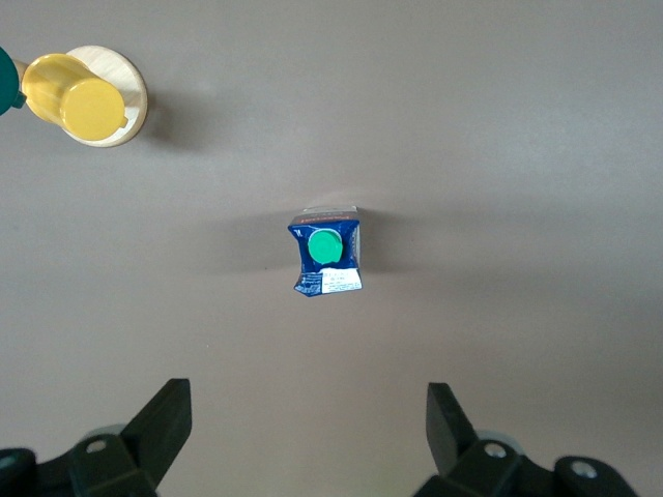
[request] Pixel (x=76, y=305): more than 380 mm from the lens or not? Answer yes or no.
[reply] Yes
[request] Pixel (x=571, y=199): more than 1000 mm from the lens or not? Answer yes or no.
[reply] No
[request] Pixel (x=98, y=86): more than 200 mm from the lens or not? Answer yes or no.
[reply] Yes
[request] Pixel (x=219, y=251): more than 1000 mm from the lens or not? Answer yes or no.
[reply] No
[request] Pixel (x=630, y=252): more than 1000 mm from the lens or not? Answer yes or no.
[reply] No
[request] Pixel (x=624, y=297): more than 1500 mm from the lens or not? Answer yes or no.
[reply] No
